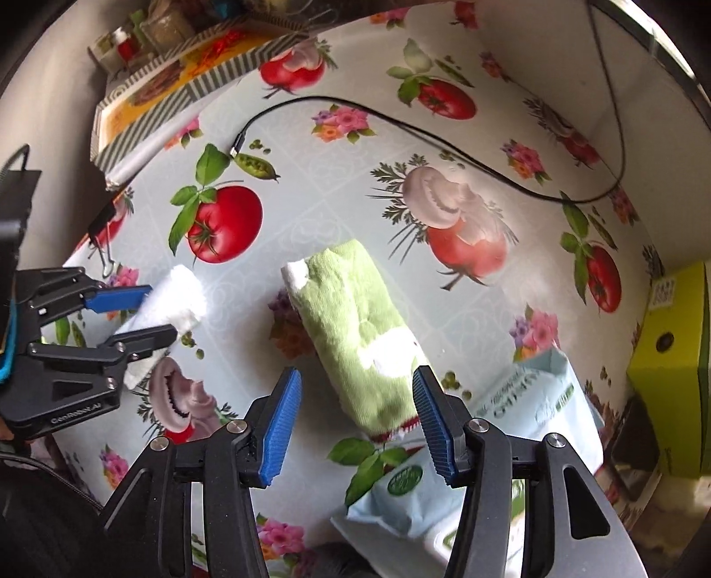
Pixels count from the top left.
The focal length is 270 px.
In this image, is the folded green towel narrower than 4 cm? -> no
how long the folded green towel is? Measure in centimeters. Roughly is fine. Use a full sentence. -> Physically, the folded green towel is about 10 cm in length.
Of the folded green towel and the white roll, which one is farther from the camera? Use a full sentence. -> Of the white roll and the folded green towel, the one sitting further away is the white roll.
